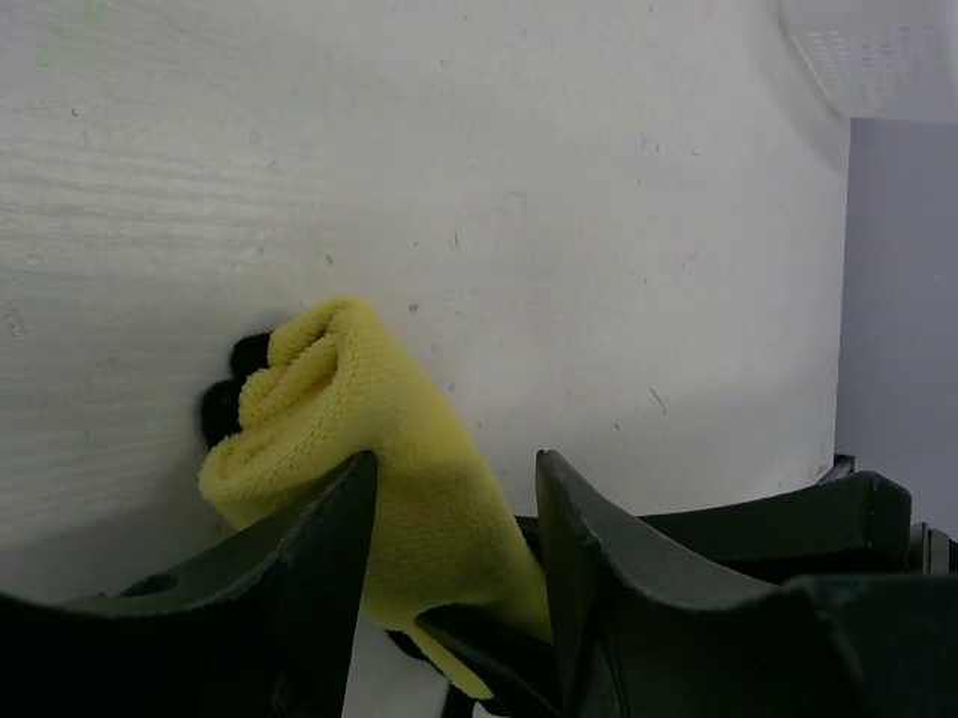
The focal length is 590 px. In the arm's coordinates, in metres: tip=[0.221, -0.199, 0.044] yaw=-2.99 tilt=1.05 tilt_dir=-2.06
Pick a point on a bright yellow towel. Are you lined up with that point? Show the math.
Bright yellow towel: at (345, 404)
Where the gripper would land if lowered vertically: (448, 458)
Offset right in the picture ≈ -0.031 m
Offset up in the picture ≈ 0.017 m
Picture right, in the arm's axes = (cos(yaw), sin(yaw)) = (cos(-2.99), sin(-2.99)) = (-0.989, -0.151)
Picture up, in the arm's axes = (-sin(yaw), cos(yaw)) = (0.151, -0.989)
Move = offset right · picture right + offset up · picture up = -0.031 · (-0.989, -0.151) + 0.017 · (0.151, -0.989) = (0.033, -0.012) m
Target = tip + move = (0.221, -0.199) + (0.033, -0.012) = (0.254, -0.211) m
Distance to move = √(0.033² + (-0.012)²) = 0.035 m
Lined up (within 0.02 m)? 0.035 ≥ 0.02, so no
